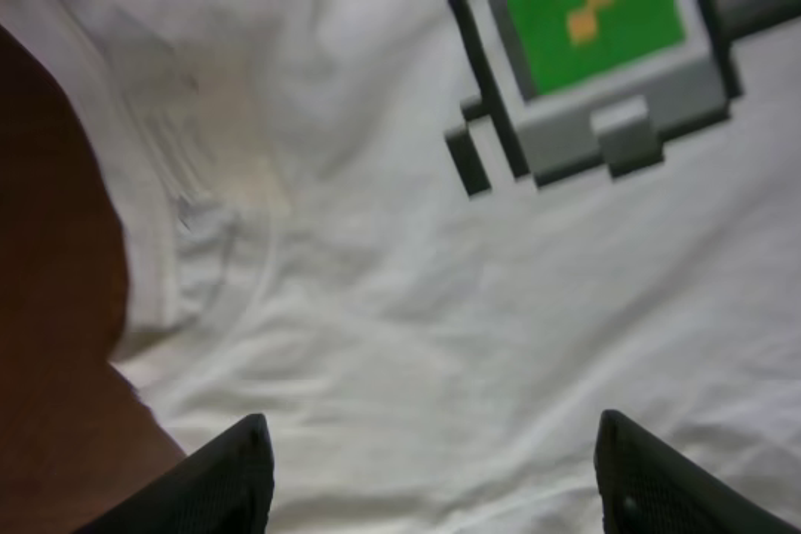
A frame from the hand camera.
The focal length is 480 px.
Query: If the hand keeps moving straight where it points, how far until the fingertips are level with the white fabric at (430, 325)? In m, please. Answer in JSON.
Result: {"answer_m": 0.097}
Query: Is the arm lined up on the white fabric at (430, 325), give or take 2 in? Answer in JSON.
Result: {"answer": true}
